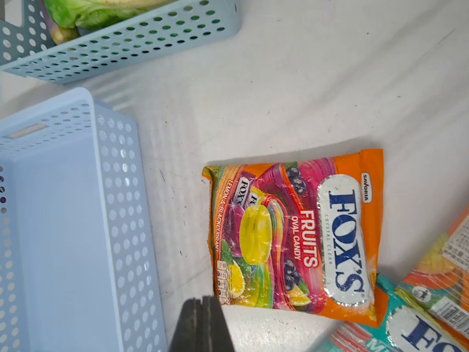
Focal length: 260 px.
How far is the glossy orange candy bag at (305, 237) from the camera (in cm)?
23.2
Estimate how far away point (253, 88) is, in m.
0.269
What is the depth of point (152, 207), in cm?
31.2
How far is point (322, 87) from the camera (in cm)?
24.4
